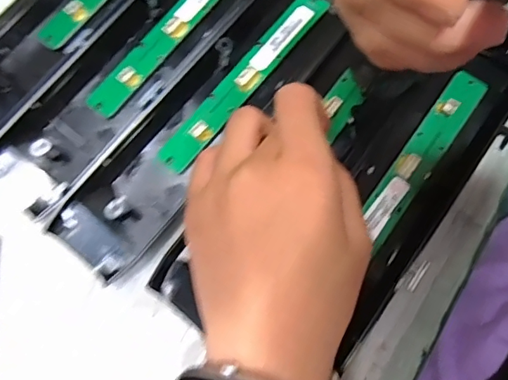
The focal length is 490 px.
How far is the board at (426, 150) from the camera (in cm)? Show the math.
Opposite edges: (475, 77), (368, 233)
Actual size ≈ 10.6 cm
Size in pixels = √((475 − 368)² + (233 − 77)²) = 189 px
Depth = focal length × actual size ÷ size in pixels = 490 × 10.6 ÷ 189 = 27.5 cm
